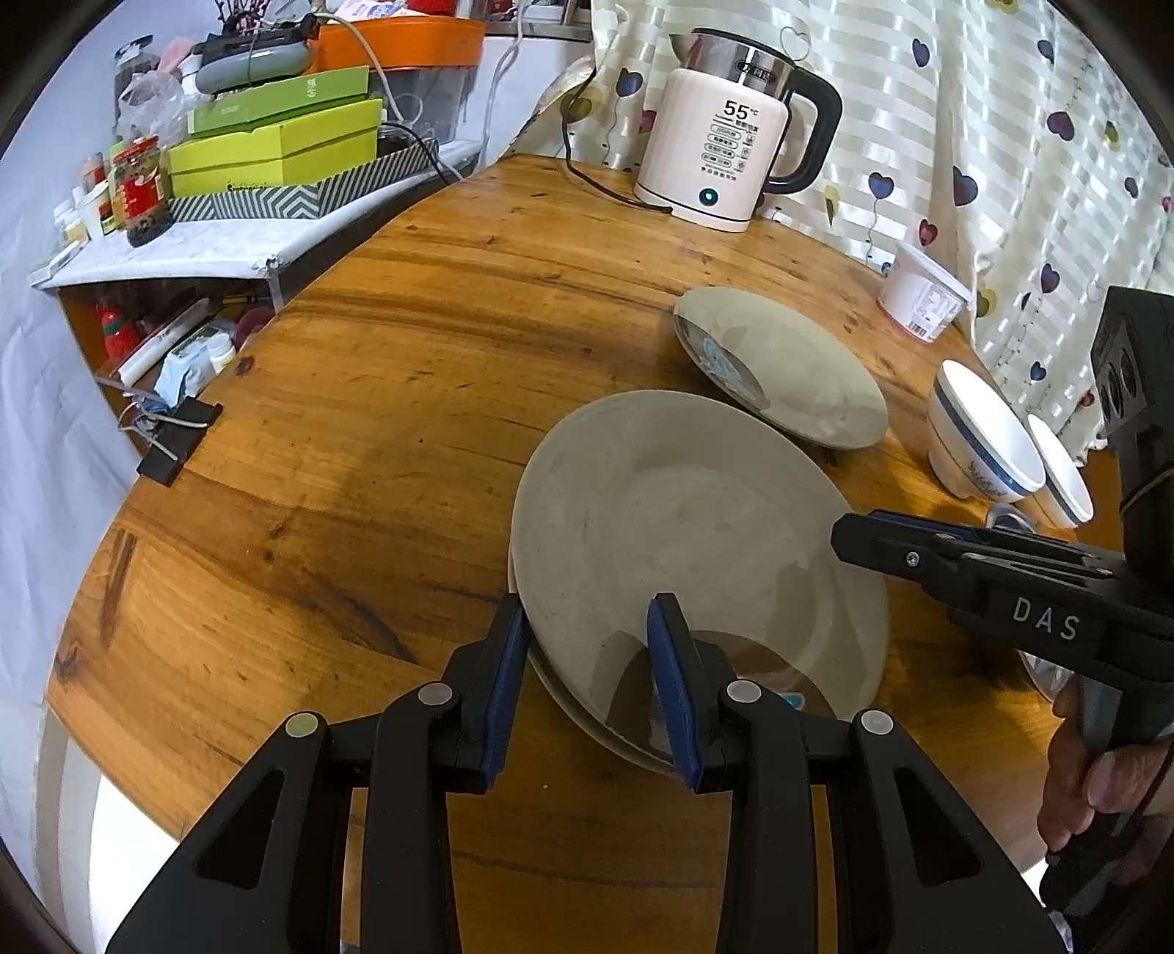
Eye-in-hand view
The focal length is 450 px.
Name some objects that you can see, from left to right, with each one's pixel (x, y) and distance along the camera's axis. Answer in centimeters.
striped box: [318, 199], 29.0 cm
white plastic cup: [919, 294], 36.3 cm

